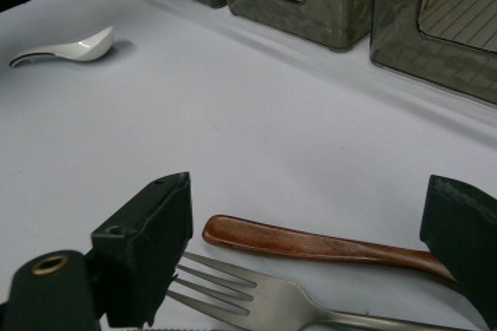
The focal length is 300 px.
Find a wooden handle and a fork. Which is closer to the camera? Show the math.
Wooden handle: at (230, 231), depth: about 14.7 cm
Fork: at (276, 305), depth: about 12.6 cm
Compare the depths: 12.6 < 14.7
Closer: fork
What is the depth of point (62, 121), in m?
0.246
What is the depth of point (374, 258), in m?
0.128
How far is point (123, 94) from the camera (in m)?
0.254
